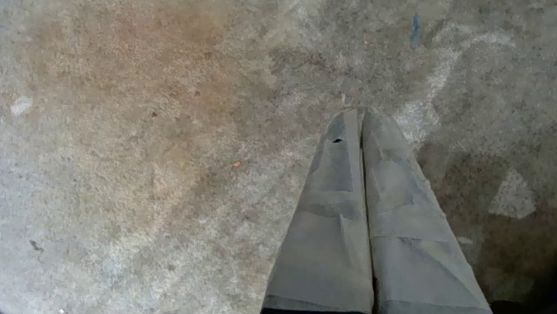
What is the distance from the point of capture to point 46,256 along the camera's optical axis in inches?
22.79

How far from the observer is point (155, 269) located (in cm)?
57.2

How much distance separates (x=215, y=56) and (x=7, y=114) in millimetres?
252

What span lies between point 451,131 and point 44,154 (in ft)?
1.571

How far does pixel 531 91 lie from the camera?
1.592 feet

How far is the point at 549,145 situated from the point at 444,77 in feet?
0.499

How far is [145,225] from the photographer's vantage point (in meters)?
0.557

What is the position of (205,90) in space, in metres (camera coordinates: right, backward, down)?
(-0.082, -0.512, -0.075)

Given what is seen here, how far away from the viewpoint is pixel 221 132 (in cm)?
52.2

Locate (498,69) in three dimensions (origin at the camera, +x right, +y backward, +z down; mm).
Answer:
(249, -482, -98)

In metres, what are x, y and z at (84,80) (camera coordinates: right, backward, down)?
(-0.218, -0.521, -0.087)

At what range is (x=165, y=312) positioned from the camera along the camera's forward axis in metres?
0.586

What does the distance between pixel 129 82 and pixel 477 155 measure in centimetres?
41.0

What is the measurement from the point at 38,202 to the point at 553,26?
63.2cm

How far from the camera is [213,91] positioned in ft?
1.679

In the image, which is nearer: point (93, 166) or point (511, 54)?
point (511, 54)

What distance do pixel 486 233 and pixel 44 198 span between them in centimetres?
53.4

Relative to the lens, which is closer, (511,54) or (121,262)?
(511,54)

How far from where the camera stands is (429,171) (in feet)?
1.700

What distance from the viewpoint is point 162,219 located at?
21.79 inches
